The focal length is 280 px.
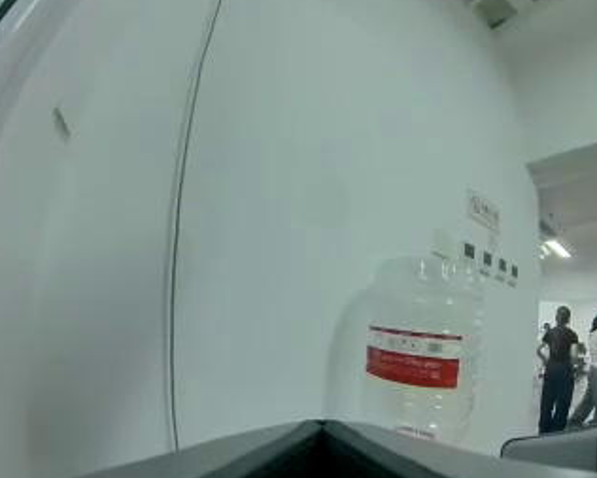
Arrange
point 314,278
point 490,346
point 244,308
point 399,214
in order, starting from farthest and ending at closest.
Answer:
point 490,346 → point 399,214 → point 314,278 → point 244,308

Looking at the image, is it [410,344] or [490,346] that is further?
[490,346]

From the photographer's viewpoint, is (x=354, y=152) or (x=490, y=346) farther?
(x=490, y=346)

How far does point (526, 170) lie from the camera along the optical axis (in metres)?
1.337

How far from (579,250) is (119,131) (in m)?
7.196

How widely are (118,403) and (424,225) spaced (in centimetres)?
88.4

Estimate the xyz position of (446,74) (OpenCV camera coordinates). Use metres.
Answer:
(0.623, -0.737, 1.092)

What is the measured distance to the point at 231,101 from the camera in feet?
2.051

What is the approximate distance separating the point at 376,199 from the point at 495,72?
1490mm

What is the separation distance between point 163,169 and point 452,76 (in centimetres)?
125.0

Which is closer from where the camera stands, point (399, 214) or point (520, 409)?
point (399, 214)

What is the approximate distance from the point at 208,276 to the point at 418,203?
2.111 feet

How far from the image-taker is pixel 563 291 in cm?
436.8

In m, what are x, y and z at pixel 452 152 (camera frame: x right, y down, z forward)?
(0.566, -0.341, 0.980)

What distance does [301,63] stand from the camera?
737mm

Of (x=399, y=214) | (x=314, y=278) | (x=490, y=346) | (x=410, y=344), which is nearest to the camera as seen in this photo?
(x=410, y=344)

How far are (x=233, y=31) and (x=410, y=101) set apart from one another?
60.7cm

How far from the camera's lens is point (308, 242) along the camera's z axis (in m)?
0.641

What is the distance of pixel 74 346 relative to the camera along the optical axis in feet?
1.318

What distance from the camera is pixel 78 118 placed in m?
0.474

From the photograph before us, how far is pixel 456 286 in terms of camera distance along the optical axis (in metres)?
0.497

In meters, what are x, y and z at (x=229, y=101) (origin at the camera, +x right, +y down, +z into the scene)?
(-0.155, -0.312, 0.623)

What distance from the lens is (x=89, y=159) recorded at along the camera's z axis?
47.4cm
